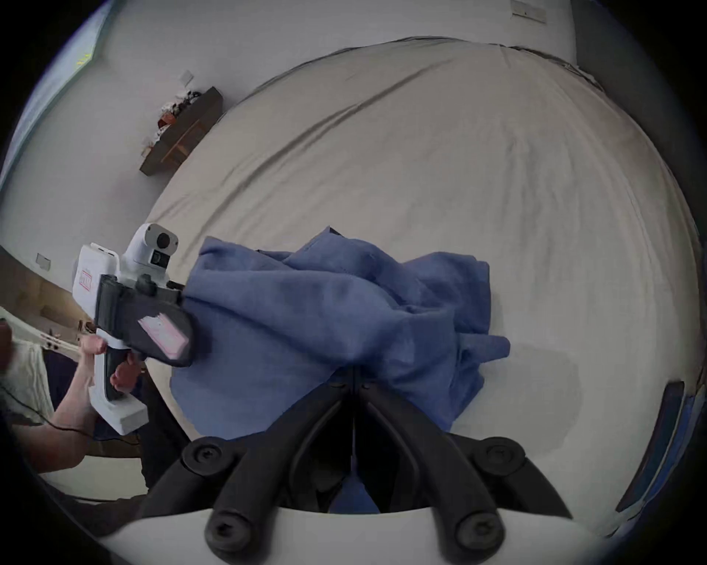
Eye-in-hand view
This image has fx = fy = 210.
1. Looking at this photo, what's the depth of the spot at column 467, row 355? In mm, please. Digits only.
101
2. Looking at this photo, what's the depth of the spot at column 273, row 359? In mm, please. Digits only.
113
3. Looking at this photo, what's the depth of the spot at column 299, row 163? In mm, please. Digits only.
256
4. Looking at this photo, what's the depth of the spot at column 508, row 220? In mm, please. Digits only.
136
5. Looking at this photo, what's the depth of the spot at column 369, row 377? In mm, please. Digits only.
97
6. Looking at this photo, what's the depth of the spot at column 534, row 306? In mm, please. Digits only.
110
